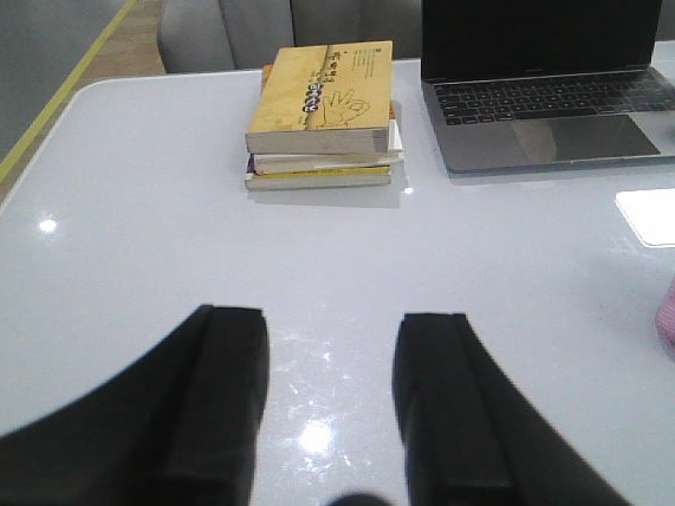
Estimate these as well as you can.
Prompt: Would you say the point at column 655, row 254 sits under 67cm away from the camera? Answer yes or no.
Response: yes

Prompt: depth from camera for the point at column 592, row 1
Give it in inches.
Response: 27.8in

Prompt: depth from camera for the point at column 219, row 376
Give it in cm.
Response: 9.3cm

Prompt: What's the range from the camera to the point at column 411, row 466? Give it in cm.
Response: 9.0cm

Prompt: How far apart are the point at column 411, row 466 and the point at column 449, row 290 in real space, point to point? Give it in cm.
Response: 40.9cm

